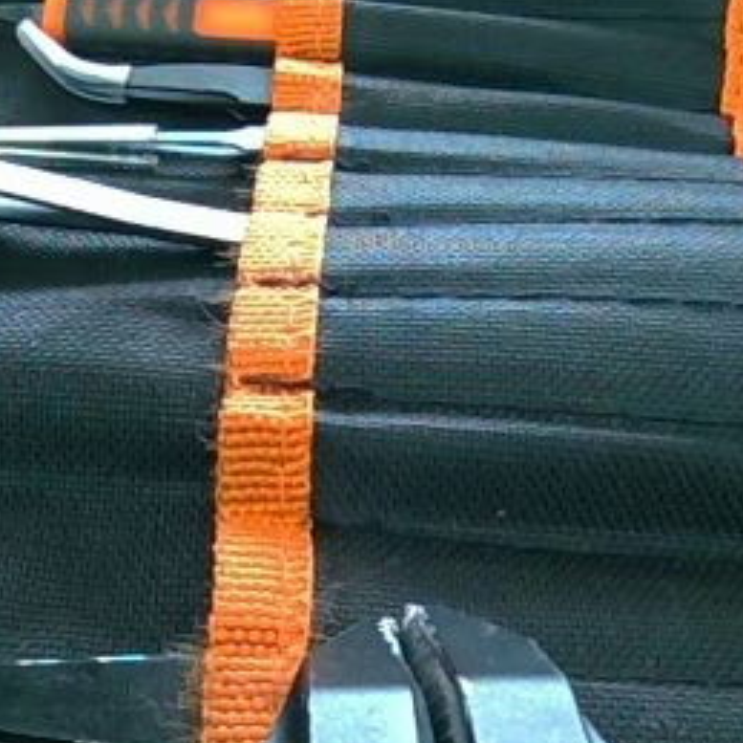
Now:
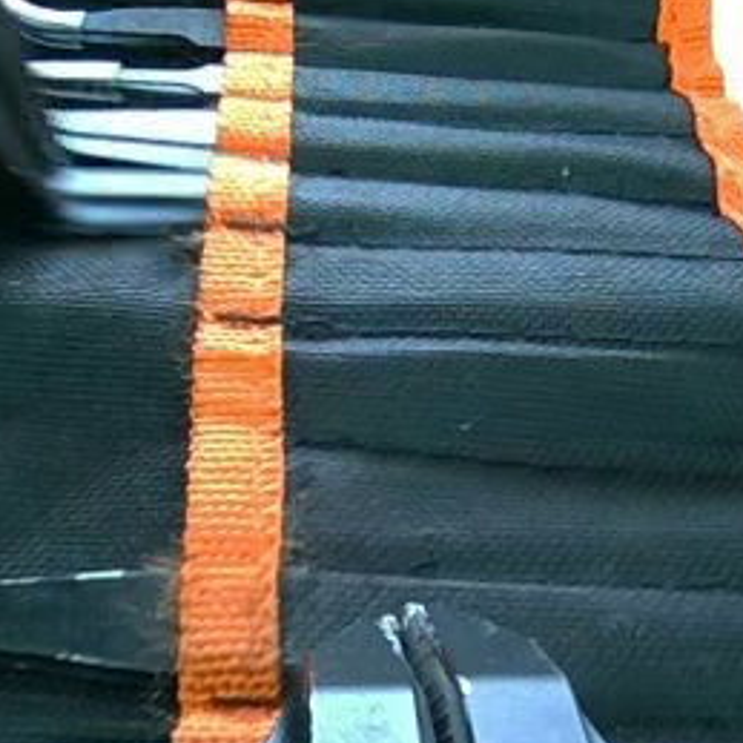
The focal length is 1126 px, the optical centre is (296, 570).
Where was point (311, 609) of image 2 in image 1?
out of view
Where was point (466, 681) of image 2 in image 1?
on the gripper
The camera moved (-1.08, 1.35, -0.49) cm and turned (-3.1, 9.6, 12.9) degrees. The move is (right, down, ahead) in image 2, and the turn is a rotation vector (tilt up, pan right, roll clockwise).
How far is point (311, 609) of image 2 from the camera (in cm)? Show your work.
Same point in image 1: out of view, so can't triangulate
Estimated depth ≈ 11.0 cm
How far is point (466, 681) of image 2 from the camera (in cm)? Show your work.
Same point in image 1: it moves with the camera, so can't triangulate
Estimated depth ≈ 7.7 cm
